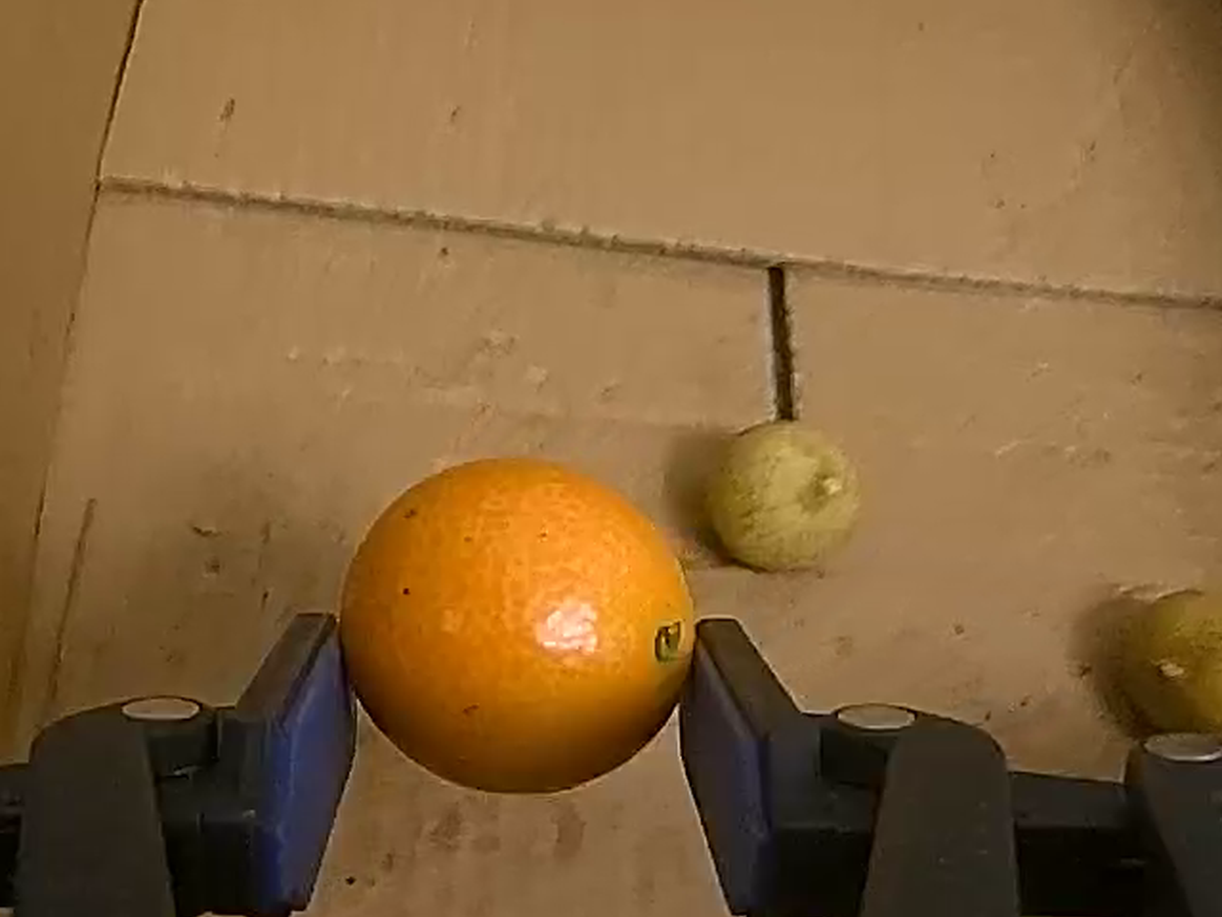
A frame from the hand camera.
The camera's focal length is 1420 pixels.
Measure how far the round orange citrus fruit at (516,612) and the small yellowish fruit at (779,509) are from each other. 4.4 in
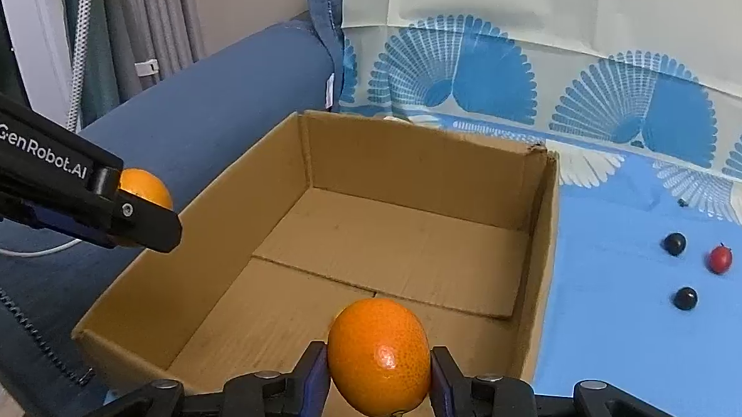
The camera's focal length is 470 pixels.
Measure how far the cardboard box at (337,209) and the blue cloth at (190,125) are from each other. 7.4 in
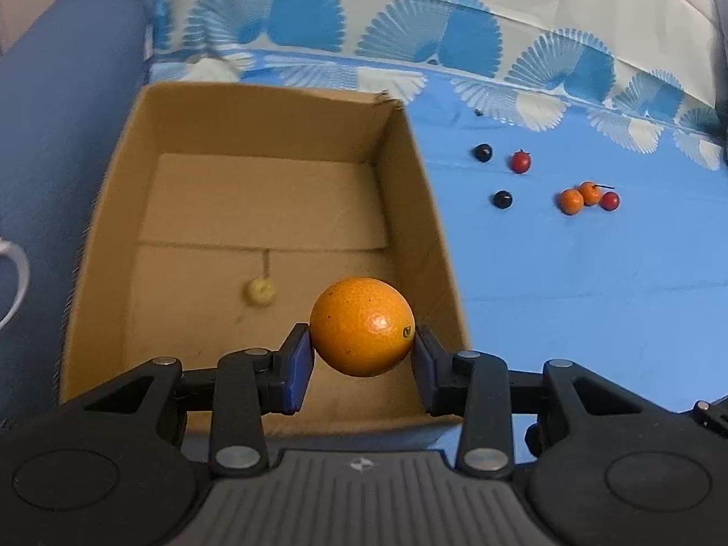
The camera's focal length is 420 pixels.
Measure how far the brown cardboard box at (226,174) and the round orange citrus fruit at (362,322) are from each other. 14.7 in
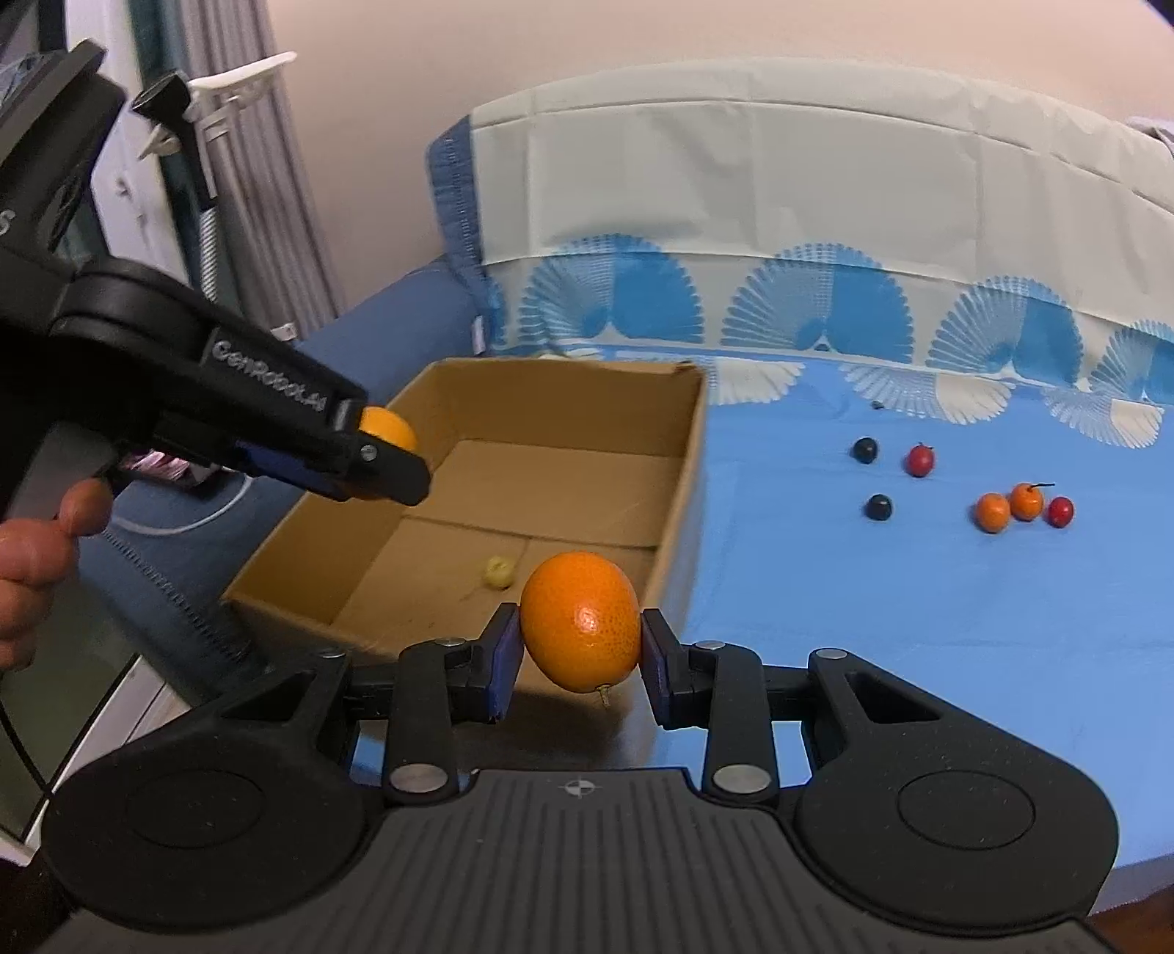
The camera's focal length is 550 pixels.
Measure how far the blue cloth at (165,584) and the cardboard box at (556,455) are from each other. 15.3 in
